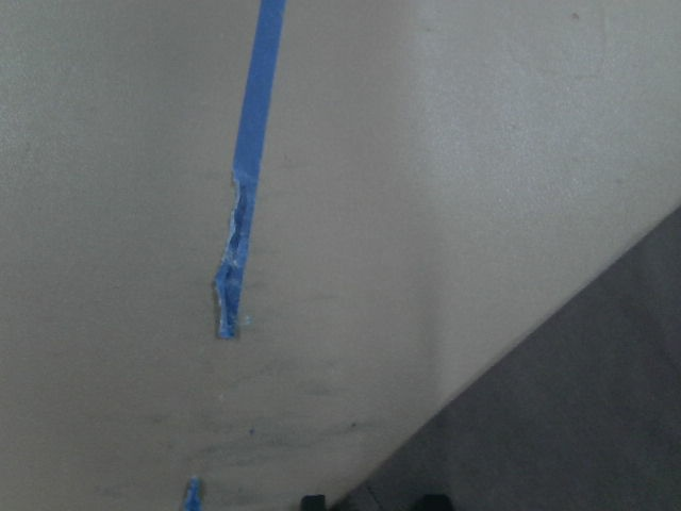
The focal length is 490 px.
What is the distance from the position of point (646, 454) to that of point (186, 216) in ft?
0.571

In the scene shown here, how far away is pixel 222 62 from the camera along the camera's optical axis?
0.189 metres

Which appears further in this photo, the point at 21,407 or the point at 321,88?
the point at 321,88

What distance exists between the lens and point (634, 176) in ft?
0.601

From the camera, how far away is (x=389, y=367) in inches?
6.51

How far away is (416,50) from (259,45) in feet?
0.200

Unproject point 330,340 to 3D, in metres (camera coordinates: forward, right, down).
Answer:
(0.167, -0.004, 0.028)

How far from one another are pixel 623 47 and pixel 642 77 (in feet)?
0.047

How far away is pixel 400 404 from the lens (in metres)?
0.163

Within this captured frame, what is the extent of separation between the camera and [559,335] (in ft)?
0.555

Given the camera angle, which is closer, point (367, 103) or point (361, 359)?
point (361, 359)

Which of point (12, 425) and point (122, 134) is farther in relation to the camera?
point (122, 134)

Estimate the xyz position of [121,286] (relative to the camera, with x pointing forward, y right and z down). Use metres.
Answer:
(0.169, -0.075, 0.010)

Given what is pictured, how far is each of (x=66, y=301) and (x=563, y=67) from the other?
20.2 centimetres

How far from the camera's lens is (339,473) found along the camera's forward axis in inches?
6.21

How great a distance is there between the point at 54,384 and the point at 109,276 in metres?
0.039

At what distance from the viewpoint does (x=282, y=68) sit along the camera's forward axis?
18.9cm

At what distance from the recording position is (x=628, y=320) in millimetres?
171

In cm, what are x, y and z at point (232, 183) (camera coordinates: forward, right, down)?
(17.8, -3.9, -2.7)

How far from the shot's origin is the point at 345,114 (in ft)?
0.608

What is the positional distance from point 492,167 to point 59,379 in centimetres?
16.6
